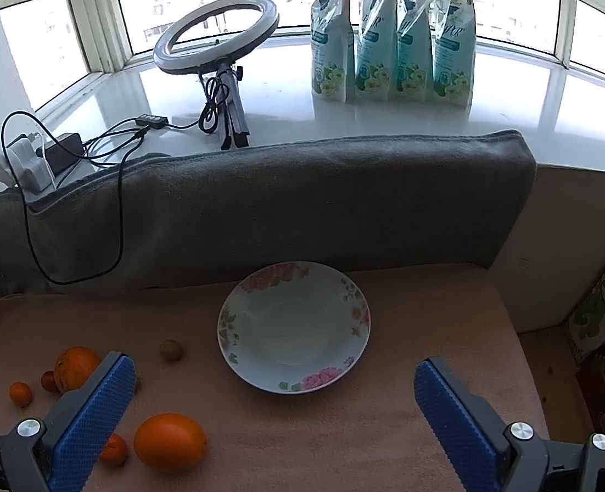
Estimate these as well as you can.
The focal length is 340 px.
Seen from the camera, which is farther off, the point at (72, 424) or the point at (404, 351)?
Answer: Looking at the point at (72, 424) and the point at (404, 351), the one further back is the point at (404, 351).
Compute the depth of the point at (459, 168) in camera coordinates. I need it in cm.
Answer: Looking through the camera, the point at (459, 168) is about 33 cm away.
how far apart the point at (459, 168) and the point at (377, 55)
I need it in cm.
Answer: The real-world distance between the point at (459, 168) and the point at (377, 55) is approximately 20 cm.
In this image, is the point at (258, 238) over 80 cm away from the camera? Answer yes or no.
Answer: no
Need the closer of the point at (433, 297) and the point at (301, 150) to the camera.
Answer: Of the point at (433, 297) and the point at (301, 150), the shallower in depth is the point at (301, 150).
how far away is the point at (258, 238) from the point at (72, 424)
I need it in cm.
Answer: From the point at (72, 424) to the point at (258, 238) it is 33 cm.
